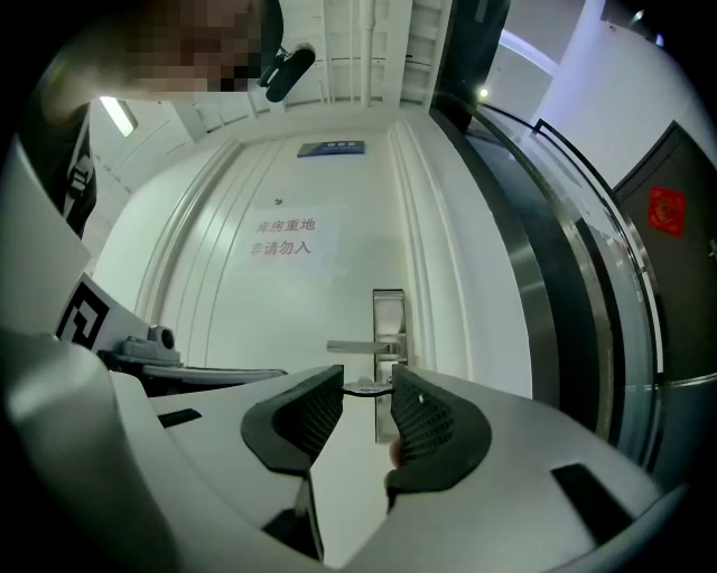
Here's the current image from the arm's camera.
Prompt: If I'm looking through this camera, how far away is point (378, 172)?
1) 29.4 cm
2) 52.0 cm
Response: 2

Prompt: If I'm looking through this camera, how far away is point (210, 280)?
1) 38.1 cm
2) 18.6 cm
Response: 1

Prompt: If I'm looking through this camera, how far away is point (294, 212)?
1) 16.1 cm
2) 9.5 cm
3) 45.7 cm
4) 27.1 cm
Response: 3

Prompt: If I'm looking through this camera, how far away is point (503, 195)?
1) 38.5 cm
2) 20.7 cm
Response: 1

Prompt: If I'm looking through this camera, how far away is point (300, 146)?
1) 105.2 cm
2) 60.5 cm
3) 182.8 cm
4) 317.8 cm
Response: 2

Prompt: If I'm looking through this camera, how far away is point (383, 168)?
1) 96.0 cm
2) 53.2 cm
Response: 2

